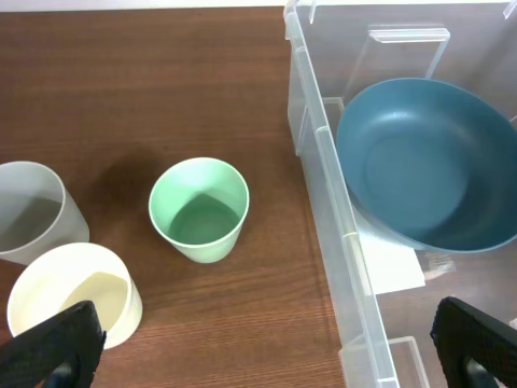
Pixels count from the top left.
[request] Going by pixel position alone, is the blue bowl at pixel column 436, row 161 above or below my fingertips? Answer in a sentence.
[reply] The blue bowl at pixel column 436, row 161 appears above the fingertips in the photo.
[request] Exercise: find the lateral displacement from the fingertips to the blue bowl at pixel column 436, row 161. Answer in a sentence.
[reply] The lateral move that lines the hand up with the blue bowl is 19.3 cm to the right.
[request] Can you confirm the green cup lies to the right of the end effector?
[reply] No.
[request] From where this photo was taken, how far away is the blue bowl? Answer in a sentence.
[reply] From the viewpoint of this photo, the blue bowl is 40.7 cm away.
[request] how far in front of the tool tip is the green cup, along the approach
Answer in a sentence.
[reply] Only counting the approach direction, the green cup is forward of the fingertip plane by 22.4 cm.
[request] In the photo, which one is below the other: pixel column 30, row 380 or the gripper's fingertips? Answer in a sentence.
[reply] In the photo, pixel column 30, row 380 is below the gripper's fingertips.
